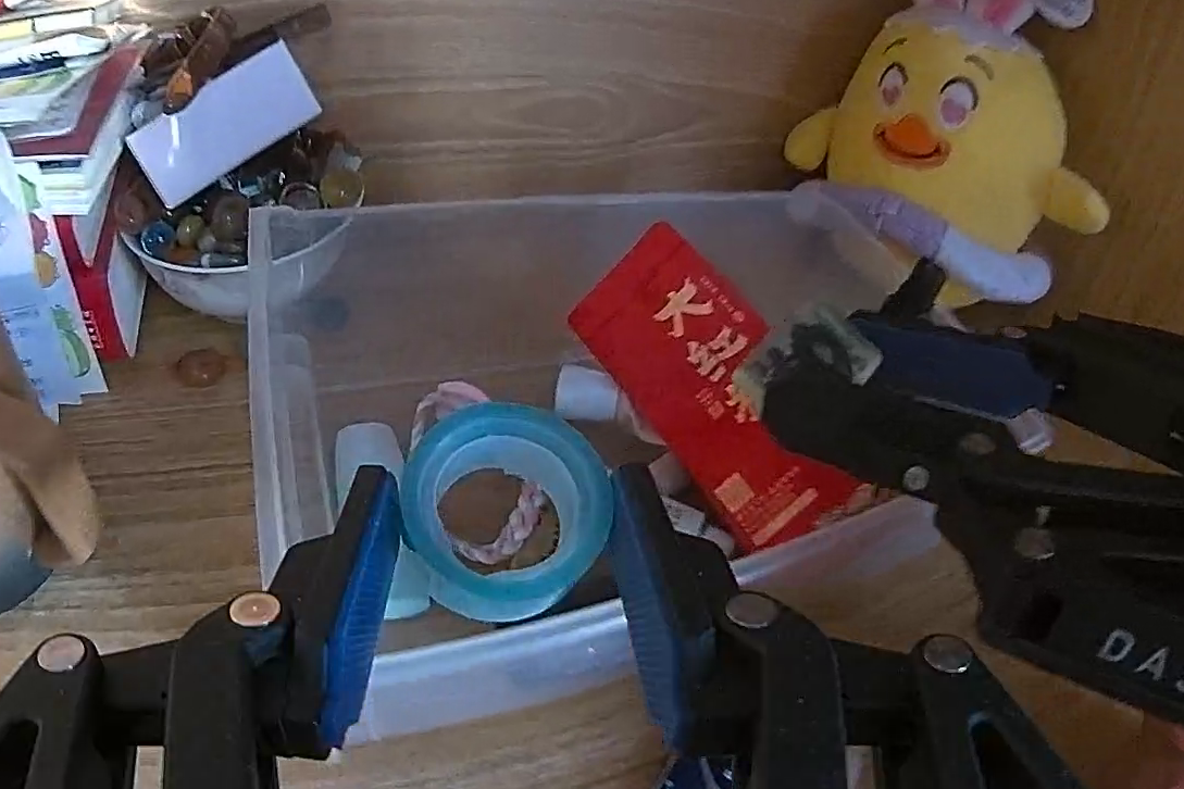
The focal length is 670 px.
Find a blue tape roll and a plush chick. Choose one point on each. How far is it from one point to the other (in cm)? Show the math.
Blue tape roll: at (514, 439), depth: about 12.2 cm
Plush chick: at (949, 115), depth: about 28.6 cm
Gap across the image: about 26.7 cm
Depth gap = 28.6 - 12.2 = 16.4 cm
Total distance = sqrt(gap across the image^2 + depth gap^2) = sqrt(26.7^2 + 16.4^2) = 31.3 cm
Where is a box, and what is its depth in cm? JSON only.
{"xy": [430, 292], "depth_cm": 25.9}
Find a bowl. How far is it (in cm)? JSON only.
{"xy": [219, 292], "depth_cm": 24.2}
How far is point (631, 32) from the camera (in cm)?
33.5
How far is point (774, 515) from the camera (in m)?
0.199
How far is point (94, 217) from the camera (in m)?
0.217
